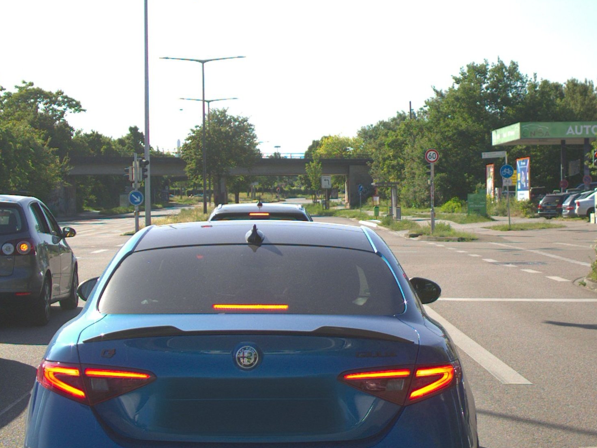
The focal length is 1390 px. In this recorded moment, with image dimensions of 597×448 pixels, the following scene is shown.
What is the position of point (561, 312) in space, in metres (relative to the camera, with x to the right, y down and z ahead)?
(3.71, 1.24, 19.55)

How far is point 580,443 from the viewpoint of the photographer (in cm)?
879

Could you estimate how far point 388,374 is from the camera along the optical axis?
5051mm

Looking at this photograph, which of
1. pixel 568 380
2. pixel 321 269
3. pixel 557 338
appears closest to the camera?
pixel 321 269

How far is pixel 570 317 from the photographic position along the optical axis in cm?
1871

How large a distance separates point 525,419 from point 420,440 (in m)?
5.02

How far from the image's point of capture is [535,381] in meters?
11.8

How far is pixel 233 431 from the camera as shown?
5046 mm

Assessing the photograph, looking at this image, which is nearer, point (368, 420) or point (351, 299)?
point (368, 420)

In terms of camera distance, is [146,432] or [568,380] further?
[568,380]

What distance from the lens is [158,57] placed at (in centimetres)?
6171

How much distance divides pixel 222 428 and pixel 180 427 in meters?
0.16

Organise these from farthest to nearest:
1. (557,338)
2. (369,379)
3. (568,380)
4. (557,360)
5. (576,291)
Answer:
(576,291) > (557,338) > (557,360) > (568,380) > (369,379)

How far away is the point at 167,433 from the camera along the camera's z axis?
5.04 m

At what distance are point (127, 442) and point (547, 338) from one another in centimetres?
1133

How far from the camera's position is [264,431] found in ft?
16.5

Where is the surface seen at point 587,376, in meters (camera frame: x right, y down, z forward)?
(2.59, 1.35, 12.42)

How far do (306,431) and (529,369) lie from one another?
26.4ft

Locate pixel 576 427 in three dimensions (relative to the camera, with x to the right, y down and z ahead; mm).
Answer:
(1921, 1399, 9583)

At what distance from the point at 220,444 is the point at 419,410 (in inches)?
28.9

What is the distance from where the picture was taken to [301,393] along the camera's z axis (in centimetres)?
501

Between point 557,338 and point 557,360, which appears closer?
point 557,360

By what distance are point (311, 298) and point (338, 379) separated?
54 centimetres
